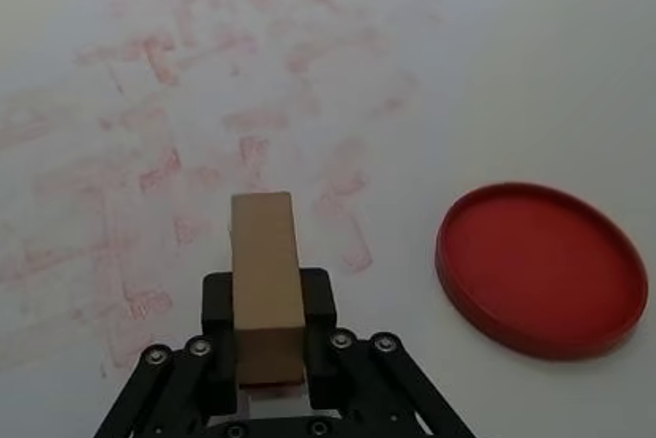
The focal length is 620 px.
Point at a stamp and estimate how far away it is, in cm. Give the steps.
Position in the image: (266, 286)
Opposite edges: (262, 194), (273, 386)
Size in the image = sqrt((273 - 262)^2 + (386 - 194)^2) = 192 px
True size: about 5.1 cm
Depth = focal length * true size / size in the image = 620 * 5.1 / 192 = 16.5 cm
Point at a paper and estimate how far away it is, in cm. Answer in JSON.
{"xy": [143, 162], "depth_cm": 24.0}
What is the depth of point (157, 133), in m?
0.252
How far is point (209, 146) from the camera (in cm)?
24.7
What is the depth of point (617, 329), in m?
0.177
